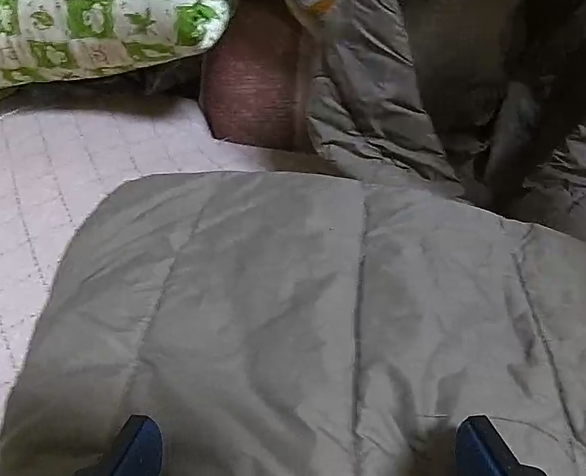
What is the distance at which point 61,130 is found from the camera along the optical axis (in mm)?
395

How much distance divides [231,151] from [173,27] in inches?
5.42

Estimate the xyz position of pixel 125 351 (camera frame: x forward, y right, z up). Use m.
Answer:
(0.144, -0.056, -0.037)

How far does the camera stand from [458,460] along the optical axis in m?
0.104

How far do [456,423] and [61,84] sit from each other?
0.502 meters

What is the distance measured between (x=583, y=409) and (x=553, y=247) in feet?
0.348

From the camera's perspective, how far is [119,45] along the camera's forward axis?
34.2 centimetres

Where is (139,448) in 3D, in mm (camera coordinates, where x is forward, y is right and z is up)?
(96, -37, -48)

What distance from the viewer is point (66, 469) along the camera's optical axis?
115 millimetres

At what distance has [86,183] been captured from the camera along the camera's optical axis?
342 mm

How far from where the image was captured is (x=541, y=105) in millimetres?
340

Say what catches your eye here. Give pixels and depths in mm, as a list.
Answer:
- grey-brown quilted puffer coat (351, 338): 147 mm
- raised hood (493, 47): 321 mm

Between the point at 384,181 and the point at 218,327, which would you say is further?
the point at 384,181

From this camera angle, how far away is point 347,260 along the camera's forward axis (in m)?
0.175

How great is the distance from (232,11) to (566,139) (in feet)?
1.015

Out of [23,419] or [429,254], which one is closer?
[23,419]

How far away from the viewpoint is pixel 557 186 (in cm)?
29.8

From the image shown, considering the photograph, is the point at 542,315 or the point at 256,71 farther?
the point at 256,71
